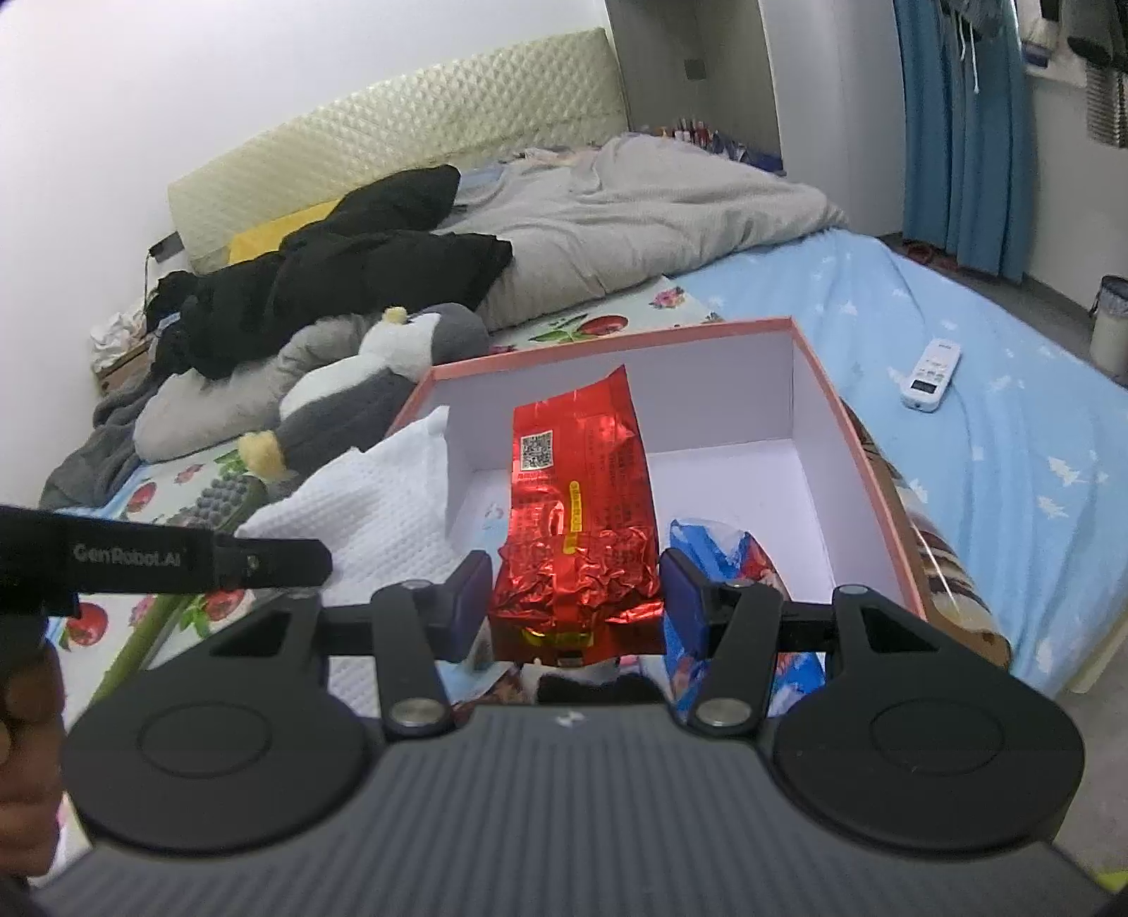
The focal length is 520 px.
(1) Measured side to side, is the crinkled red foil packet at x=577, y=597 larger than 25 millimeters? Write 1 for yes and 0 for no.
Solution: 1
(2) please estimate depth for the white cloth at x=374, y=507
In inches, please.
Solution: 8.5 inches
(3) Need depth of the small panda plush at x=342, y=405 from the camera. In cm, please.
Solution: 47.6 centimeters
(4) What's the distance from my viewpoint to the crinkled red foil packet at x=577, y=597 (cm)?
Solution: 14.1 centimeters
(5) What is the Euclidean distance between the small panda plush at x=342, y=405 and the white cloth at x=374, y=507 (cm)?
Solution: 30.1 centimeters
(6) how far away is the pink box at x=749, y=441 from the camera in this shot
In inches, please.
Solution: 17.2 inches
